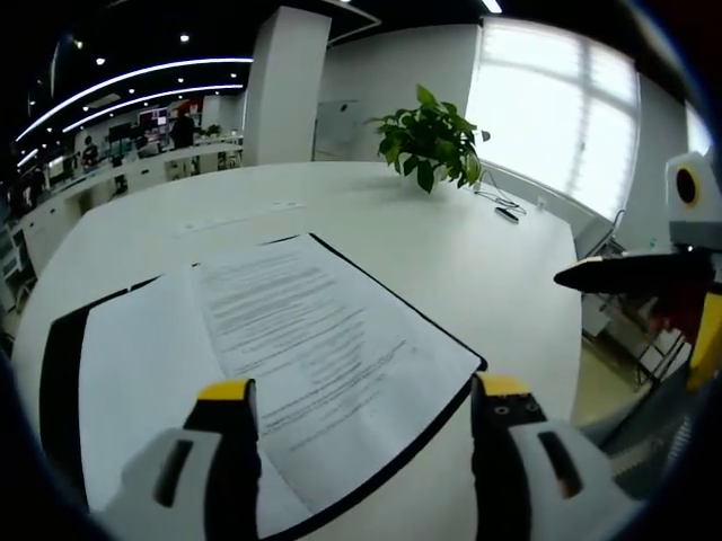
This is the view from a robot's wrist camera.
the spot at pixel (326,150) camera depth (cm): 319.2
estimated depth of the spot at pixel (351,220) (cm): 45.4
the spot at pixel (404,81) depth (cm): 209.4
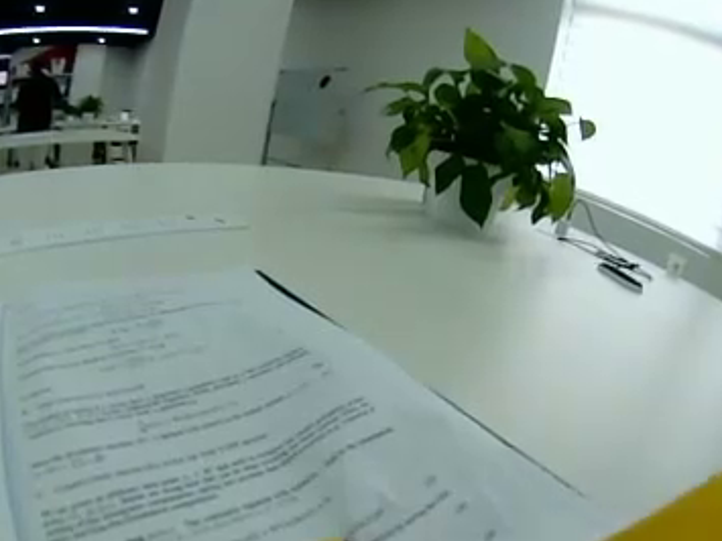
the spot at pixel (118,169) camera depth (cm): 75.7
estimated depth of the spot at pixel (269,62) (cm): 265.4
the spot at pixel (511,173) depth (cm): 70.3
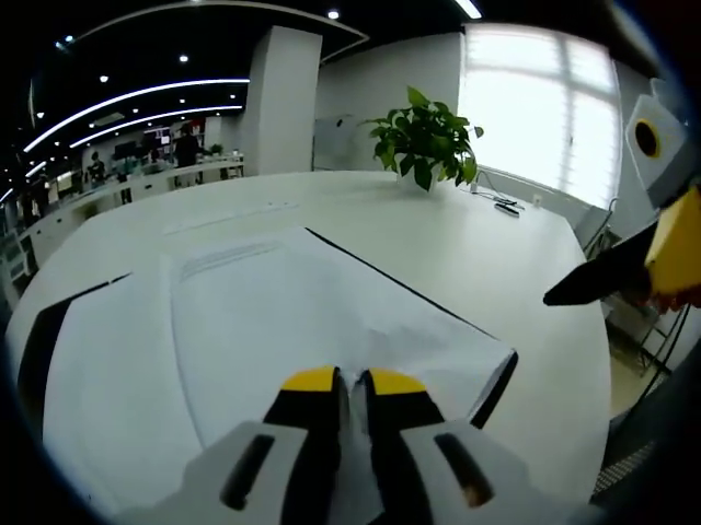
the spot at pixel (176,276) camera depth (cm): 17.9
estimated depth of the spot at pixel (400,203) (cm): 54.2
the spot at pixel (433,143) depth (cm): 53.2
